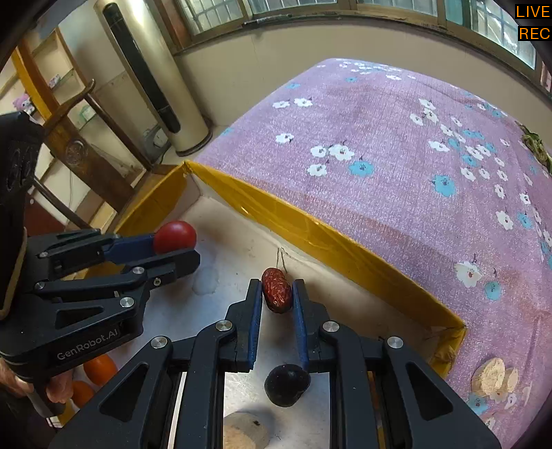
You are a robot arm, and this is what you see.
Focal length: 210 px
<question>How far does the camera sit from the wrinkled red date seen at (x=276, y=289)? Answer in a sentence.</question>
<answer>The camera is 0.113 meters from the wrinkled red date seen at (x=276, y=289).</answer>
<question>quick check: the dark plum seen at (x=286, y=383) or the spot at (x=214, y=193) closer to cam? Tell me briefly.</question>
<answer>Should be the dark plum seen at (x=286, y=383).</answer>
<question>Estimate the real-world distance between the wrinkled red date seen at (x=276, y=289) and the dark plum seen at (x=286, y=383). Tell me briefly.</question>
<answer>Somewhere around 0.053 meters.</answer>
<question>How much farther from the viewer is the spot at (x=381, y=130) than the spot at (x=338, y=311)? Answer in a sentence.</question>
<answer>The gap is 0.079 meters.</answer>
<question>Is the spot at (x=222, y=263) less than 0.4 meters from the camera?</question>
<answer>Yes</answer>
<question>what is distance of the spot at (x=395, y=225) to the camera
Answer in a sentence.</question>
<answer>The depth is 0.143 meters.</answer>
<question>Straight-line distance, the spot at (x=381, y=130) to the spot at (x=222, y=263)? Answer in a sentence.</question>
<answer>The distance is about 0.217 meters.</answer>
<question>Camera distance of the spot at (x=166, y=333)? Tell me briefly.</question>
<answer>0.133 meters.</answer>
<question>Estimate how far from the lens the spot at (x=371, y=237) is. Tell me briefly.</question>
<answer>Maybe 0.144 meters.</answer>
